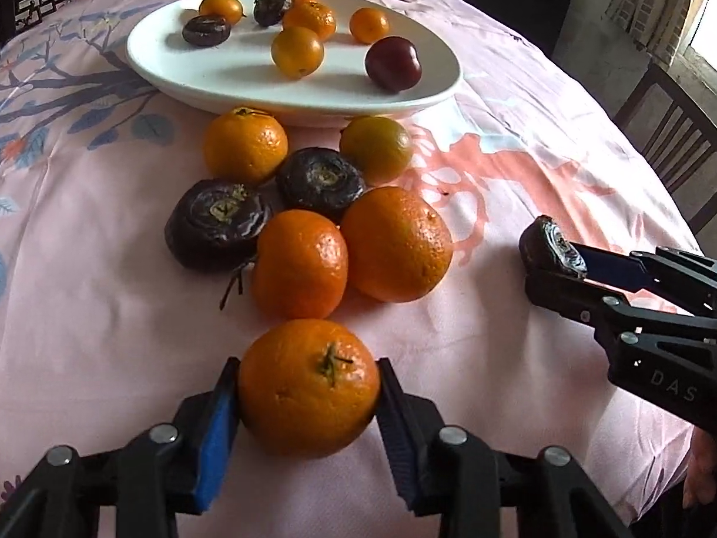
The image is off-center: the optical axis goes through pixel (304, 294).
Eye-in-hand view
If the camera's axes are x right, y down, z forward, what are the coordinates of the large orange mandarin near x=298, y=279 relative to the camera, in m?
(-0.003, 0.002, 0.117)
